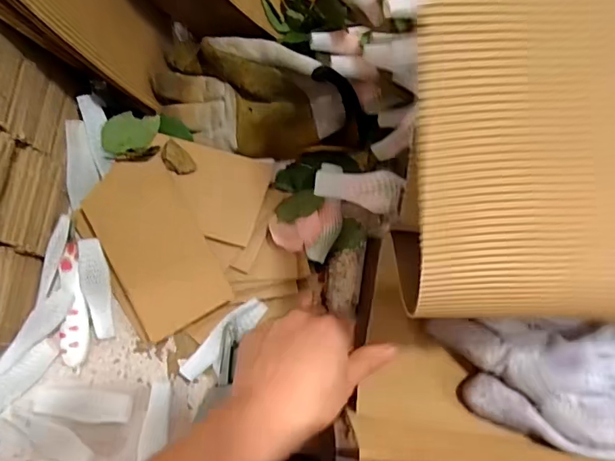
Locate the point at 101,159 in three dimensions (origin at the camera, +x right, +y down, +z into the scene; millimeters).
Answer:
(-186, -64, 450)

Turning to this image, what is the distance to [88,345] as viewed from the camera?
0.44 meters

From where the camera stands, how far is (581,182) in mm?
231

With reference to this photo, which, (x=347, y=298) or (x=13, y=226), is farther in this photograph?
(x=347, y=298)

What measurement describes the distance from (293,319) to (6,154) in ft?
0.81

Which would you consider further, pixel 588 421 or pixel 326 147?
pixel 326 147

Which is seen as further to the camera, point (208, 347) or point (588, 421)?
point (208, 347)

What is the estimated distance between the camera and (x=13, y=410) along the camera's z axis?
0.43 metres

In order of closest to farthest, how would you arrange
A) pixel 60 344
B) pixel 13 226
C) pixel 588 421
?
pixel 588 421, pixel 13 226, pixel 60 344

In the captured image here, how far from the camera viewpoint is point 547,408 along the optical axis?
346 mm

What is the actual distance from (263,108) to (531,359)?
1.023 feet

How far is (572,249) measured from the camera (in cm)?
23.4

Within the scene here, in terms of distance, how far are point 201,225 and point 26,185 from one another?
142 mm

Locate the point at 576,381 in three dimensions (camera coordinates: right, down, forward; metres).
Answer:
(0.183, 0.103, 0.338)

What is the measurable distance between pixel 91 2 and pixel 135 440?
354 mm

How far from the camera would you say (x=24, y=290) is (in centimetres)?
42.8

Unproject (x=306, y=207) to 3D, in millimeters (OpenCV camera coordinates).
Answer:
(-1, -21, 442)

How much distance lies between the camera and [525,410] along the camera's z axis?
35.4 cm

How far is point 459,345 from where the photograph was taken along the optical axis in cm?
37.1

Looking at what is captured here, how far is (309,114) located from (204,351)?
0.768ft

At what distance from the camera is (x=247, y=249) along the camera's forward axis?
429 millimetres

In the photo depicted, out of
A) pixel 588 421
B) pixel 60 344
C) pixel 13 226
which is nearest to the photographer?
pixel 588 421

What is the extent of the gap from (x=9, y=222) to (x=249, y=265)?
0.19 metres
